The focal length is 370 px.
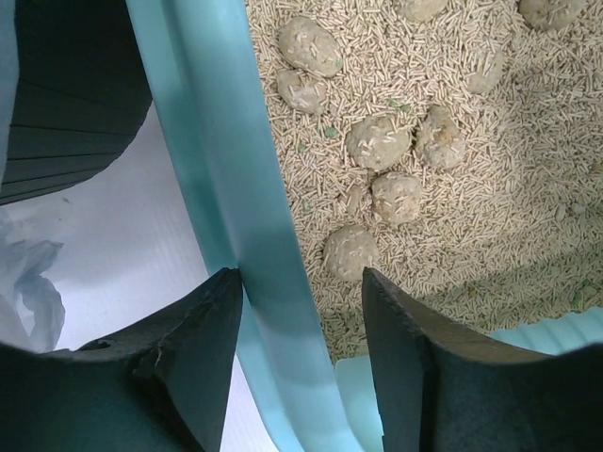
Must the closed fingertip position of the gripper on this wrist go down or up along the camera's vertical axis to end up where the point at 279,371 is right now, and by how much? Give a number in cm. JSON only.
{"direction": "down", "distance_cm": 3.5}

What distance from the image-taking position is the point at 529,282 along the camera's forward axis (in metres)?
0.26

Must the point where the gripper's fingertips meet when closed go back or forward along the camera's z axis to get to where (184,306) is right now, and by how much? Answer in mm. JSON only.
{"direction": "back", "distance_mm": 50}

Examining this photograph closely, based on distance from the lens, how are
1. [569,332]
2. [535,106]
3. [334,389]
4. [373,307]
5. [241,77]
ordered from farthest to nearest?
1. [569,332]
2. [535,106]
3. [334,389]
4. [373,307]
5. [241,77]

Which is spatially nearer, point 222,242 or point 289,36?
point 222,242

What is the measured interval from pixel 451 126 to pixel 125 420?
0.22 meters

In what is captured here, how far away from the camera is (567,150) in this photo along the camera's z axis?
0.24 meters

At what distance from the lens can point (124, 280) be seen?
25.6 centimetres

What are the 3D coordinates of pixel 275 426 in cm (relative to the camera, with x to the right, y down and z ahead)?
(-1.2, 8.6, 16.0)

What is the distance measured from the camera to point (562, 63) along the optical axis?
0.739 feet

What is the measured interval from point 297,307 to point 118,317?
18.9 centimetres

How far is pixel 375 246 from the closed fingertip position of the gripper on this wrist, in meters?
0.10

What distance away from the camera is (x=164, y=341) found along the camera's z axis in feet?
0.24

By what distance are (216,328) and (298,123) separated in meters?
0.15

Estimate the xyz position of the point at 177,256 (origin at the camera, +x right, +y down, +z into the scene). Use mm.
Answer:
(-86, 19, 255)

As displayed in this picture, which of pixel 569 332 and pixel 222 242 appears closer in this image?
pixel 222 242

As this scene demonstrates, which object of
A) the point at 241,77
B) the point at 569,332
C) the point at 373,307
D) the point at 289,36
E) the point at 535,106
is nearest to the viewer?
the point at 241,77

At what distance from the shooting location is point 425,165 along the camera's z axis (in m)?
0.23

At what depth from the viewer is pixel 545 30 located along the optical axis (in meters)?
0.22

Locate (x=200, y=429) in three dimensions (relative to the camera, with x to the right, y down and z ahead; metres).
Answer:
(-0.024, 0.048, 0.087)

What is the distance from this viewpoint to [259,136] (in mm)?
107

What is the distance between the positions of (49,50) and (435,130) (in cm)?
18.8

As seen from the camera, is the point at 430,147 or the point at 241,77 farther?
the point at 430,147

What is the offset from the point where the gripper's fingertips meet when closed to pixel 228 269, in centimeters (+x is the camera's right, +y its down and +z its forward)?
(-2.7, -0.3, -1.3)

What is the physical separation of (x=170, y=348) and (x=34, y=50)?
10.5cm

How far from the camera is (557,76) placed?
226mm

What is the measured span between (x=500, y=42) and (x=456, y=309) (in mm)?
171
